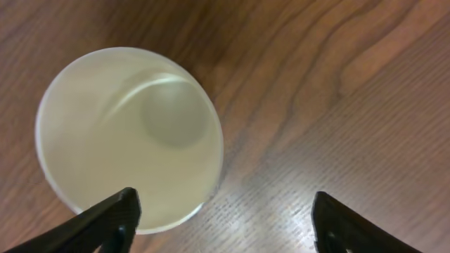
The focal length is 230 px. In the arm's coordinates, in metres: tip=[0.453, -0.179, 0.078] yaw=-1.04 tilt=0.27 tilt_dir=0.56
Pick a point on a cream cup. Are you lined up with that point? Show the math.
Cream cup: pixel (130, 137)
Where the gripper would land: (224, 152)
Error right in the picture: about -0.070 m
Error up in the picture: about 0.013 m
Picture right, in the arm's axes = (cos(yaw), sin(yaw)) = (cos(-1.04), sin(-1.04)) = (0.506, -0.862)
Picture up, in the arm's axes = (-sin(yaw), cos(yaw)) = (0.862, 0.506)
Move = error right * picture right + error up * picture up = -0.070 * (0.506, -0.862) + 0.013 * (0.862, 0.506) = (-0.024, 0.067) m
Target = tip + move = (0.453, -0.179) + (-0.024, 0.067) = (0.429, -0.112) m
Distance to move = sqrt((-0.024)^2 + 0.067^2) = 0.071 m
Lined up (within 0.02 m)? 0.071 >= 0.02, so no
